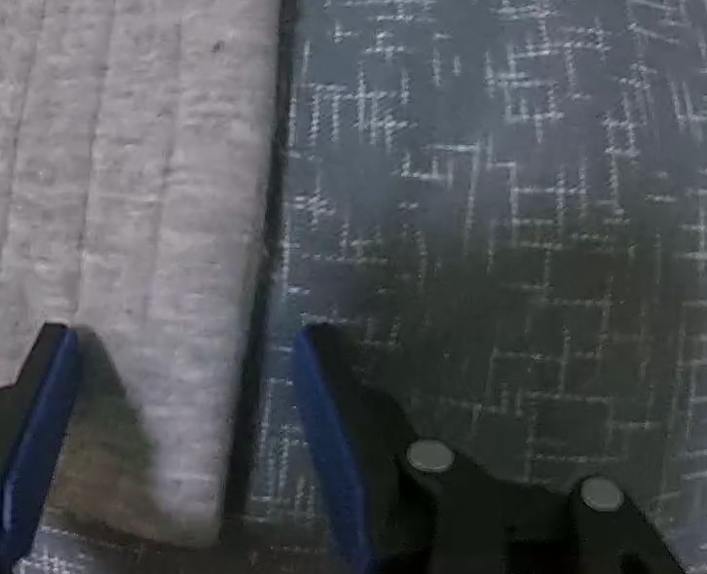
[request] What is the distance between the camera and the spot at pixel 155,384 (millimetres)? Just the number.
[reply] 120
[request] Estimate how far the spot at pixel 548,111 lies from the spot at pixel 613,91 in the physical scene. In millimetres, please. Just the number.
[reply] 19
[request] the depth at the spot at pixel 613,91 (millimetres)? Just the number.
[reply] 131
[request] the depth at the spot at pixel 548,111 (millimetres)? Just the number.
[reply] 131
